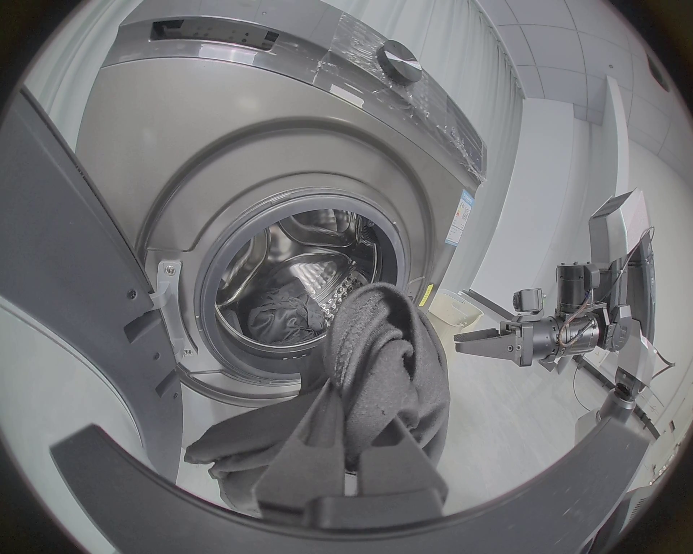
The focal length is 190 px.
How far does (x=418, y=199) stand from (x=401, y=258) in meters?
0.096

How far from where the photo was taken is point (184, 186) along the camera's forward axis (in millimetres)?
120

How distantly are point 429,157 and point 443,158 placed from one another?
3.4cm

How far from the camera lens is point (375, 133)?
0.572ft

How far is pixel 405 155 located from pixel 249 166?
0.181 meters

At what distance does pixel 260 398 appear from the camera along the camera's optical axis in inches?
11.31

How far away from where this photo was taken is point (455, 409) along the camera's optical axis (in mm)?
624

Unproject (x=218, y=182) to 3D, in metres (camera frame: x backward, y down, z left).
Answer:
(-0.135, -0.083, 0.111)

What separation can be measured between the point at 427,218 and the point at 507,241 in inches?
92.78

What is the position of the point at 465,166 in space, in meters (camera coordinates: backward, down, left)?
(-0.266, -0.195, -0.213)

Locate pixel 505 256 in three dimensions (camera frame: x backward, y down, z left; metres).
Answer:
(-1.821, -0.236, -1.921)

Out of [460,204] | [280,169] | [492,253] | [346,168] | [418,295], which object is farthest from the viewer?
[492,253]

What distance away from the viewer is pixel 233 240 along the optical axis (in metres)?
0.161

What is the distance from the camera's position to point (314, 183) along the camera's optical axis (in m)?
0.181

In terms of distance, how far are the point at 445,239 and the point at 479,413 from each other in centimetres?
84.3

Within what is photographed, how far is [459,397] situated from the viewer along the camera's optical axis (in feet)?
2.252

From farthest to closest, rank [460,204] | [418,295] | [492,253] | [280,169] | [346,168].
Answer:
[492,253] > [418,295] > [460,204] > [346,168] > [280,169]

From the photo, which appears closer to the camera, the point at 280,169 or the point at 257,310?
the point at 280,169

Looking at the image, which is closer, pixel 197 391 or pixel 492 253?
pixel 197 391

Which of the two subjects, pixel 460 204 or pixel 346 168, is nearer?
pixel 346 168

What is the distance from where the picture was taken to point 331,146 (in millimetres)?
168

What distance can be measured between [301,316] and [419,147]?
448 mm

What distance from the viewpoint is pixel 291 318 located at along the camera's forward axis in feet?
1.362
